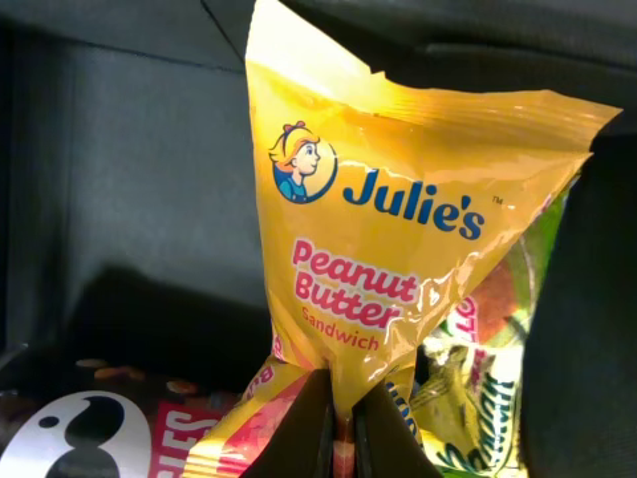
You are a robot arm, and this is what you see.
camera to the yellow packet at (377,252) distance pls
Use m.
Around 0.078 m.

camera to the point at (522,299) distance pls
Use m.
Around 0.118 m.

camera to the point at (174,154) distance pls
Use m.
Around 0.151 m.

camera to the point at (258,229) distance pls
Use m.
Around 0.156 m.

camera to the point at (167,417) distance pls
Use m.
Around 0.122 m.

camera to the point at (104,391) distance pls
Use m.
Around 0.126 m.

